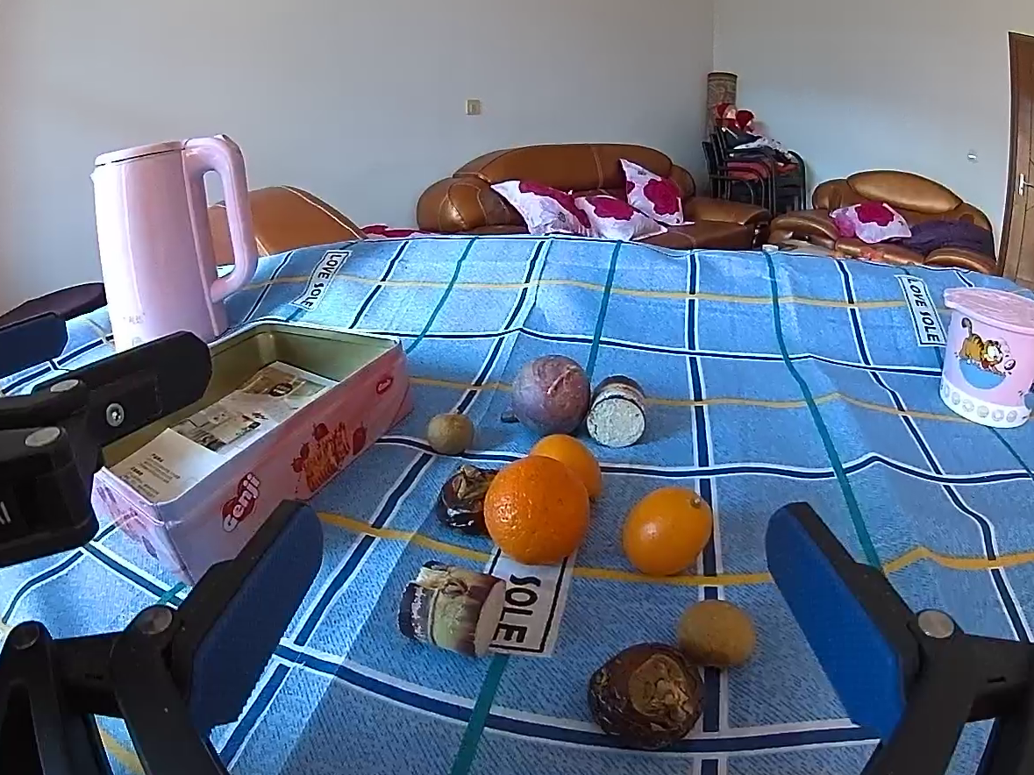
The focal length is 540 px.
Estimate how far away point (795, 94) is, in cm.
365.2
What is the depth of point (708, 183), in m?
4.148
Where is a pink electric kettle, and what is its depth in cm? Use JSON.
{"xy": [163, 281], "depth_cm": 43.5}
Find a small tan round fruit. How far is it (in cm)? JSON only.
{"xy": [713, 629], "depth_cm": 16.2}
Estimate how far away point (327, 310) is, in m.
0.513
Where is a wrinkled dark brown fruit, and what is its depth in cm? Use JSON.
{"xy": [645, 697], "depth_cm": 13.8}
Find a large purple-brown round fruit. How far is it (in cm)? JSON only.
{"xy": [552, 388], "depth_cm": 29.8}
